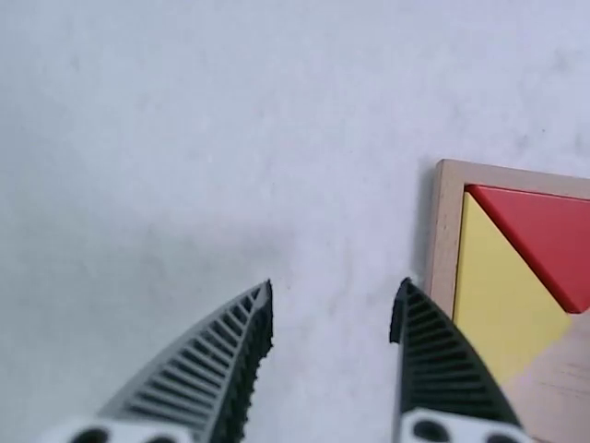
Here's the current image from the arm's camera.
quick q: the spot at pixel x=206, y=48 under 10 in from the cam? Yes or no? yes
Where along the depth axis is the spot at pixel x=81, y=61, counting from the camera? The spot at pixel x=81, y=61 lies at roughly 6.7 in from the camera.
Checking: how far is the spot at pixel x=506, y=338 from my camera right now? The distance from the camera to the spot at pixel x=506, y=338 comes out to 6.3 in.
Along the viewing direction, how far away is the spot at pixel x=248, y=17? In this image, the depth of the spot at pixel x=248, y=17 is roughly 7.0 in.
From where this photo was taken, how far away is the spot at pixel x=147, y=137? The z-distance from the camera to the spot at pixel x=147, y=137 is 6.6 in.
How far off is the spot at pixel x=517, y=306 from whoever took this picture? Relative to the camera, the spot at pixel x=517, y=306 sits at a depth of 6.3 in.
Straight-line distance, the spot at pixel x=517, y=130 to the spot at pixel x=517, y=306? The real-world distance between the spot at pixel x=517, y=130 and the spot at pixel x=517, y=306 is approximately 2.9 in.
Next, the distance between the spot at pixel x=506, y=338 and the spot at pixel x=81, y=61. From the spot at pixel x=506, y=338 to the spot at pixel x=81, y=61 it is 7.8 in.
